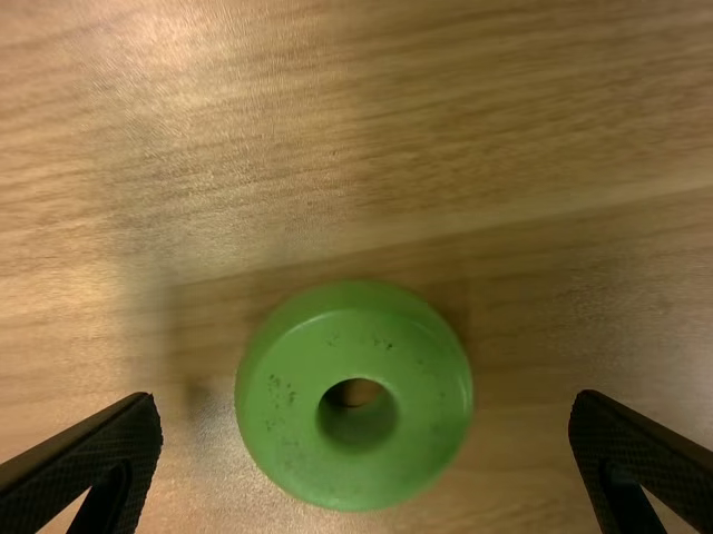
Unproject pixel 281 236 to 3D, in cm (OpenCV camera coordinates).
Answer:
(-1.8, -0.7, 10.2)

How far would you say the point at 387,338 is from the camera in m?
0.088

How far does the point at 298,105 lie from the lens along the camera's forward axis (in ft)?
0.314

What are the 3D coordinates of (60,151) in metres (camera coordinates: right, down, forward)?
(-0.066, -0.025, 0.095)

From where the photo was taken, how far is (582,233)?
106mm

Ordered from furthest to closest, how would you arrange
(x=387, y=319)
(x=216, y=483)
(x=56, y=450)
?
1. (x=216, y=483)
2. (x=387, y=319)
3. (x=56, y=450)

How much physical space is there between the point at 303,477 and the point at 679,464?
6.8 cm

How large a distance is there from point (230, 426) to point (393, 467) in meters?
0.044

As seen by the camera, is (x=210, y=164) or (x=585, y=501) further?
(x=585, y=501)

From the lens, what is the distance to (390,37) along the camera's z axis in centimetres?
9.4

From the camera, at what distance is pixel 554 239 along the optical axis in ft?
0.347

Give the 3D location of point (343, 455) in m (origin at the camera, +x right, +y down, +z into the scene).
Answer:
(-0.004, 0.041, 0.093)

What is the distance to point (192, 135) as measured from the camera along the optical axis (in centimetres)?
9.6

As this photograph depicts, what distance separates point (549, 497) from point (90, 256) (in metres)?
0.136

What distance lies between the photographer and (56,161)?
0.095m

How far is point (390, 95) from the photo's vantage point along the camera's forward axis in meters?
0.096

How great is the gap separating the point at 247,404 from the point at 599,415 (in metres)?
0.066

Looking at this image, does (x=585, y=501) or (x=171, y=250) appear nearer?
(x=171, y=250)

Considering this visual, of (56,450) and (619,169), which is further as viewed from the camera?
(619,169)

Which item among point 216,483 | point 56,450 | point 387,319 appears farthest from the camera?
point 216,483

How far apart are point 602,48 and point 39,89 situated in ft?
0.404

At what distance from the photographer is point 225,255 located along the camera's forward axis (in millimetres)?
102

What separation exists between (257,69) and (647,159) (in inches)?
3.64
